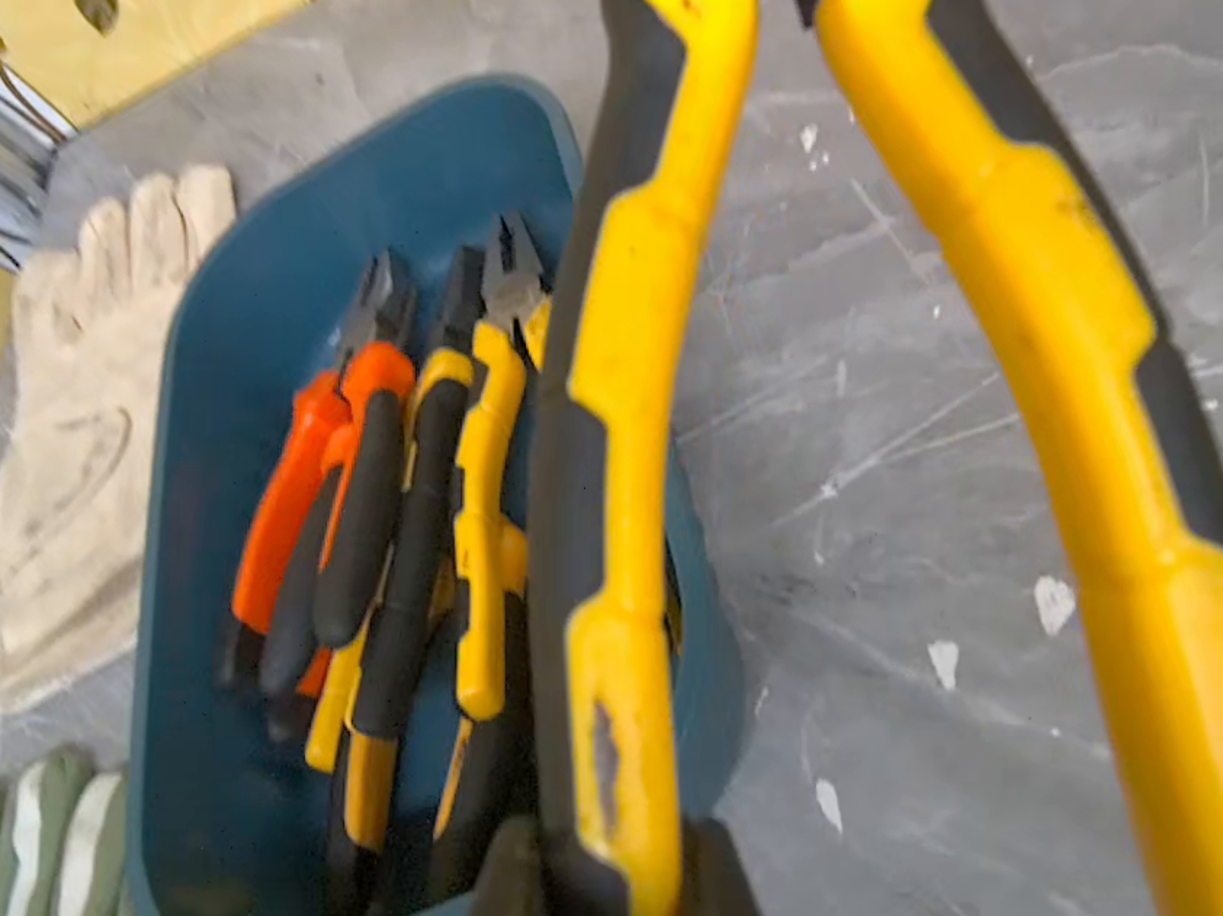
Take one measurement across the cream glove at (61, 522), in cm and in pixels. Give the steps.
True size ≈ 25.3 cm
Edge pixels: (18, 709), (141, 179)
Apparent size = sqrt((141 - 18)^2 + (709 - 179)^2) = 544 px
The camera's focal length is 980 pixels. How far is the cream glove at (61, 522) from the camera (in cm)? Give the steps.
Distance = focal length * true size / apparent size = 980 * 25.3 / 544 = 45.6 cm
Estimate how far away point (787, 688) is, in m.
0.258
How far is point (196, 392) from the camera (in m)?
0.342
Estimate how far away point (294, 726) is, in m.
0.291
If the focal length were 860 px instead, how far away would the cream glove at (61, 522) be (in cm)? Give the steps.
Distance = focal length * true size / apparent size = 860 * 25.3 / 544 = 40.0 cm
